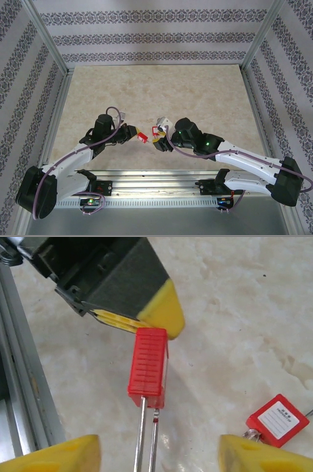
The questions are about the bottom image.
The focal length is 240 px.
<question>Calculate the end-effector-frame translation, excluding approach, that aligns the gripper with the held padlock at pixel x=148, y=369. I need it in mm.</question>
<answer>6 mm left, then 3 mm up</answer>
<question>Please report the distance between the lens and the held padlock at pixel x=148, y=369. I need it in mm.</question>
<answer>Approx. 144 mm</answer>
